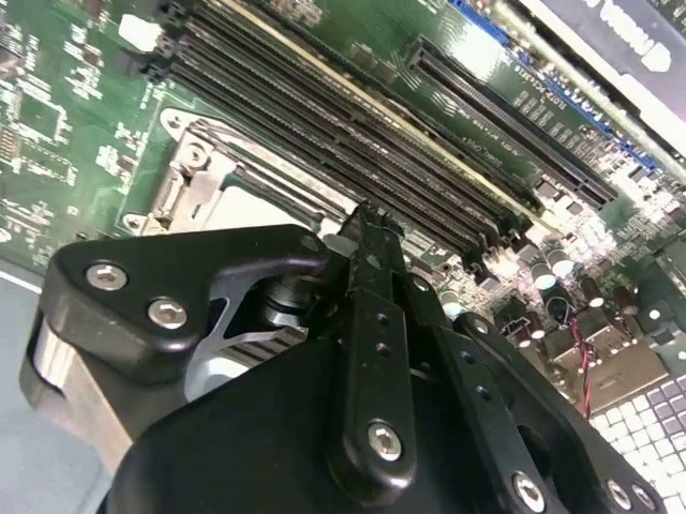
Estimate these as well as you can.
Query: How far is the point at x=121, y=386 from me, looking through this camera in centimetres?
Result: 6.6 cm
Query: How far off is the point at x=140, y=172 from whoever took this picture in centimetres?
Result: 17.2 cm
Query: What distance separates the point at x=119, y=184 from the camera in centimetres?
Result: 17.6 cm
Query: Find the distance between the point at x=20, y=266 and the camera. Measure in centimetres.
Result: 21.0 cm
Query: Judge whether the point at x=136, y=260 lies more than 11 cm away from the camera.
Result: No
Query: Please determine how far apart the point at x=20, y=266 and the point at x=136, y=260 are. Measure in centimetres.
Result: 18.2 cm
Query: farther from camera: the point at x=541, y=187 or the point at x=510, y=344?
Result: The point at x=541, y=187
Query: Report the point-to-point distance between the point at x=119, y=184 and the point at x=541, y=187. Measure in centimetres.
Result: 16.9 cm
